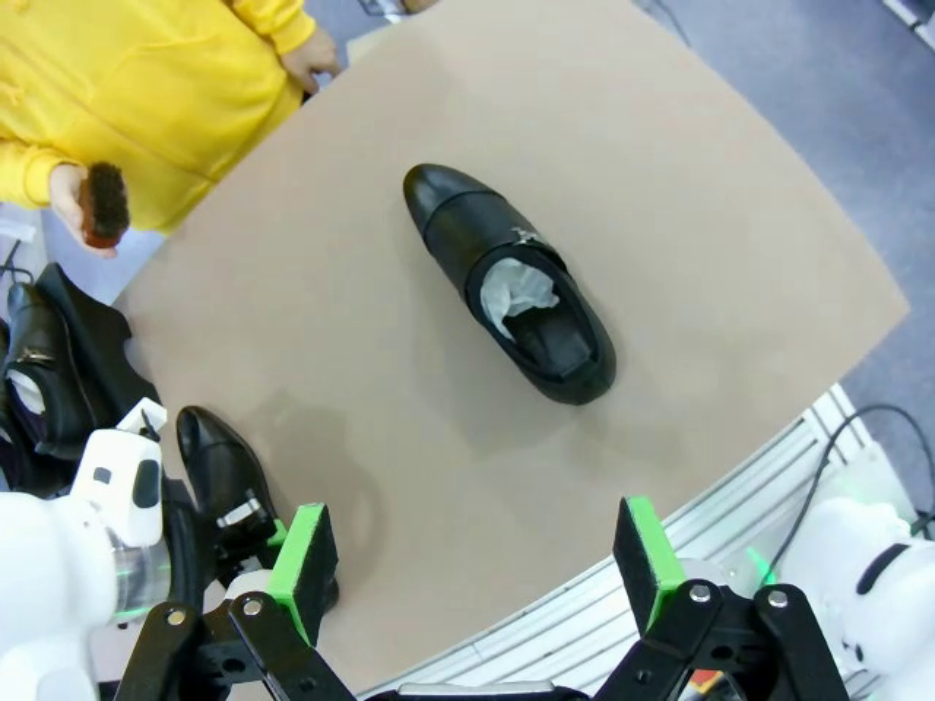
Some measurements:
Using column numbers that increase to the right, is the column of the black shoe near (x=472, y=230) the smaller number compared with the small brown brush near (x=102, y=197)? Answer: no
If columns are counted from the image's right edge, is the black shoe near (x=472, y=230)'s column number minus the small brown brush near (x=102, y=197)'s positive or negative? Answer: negative
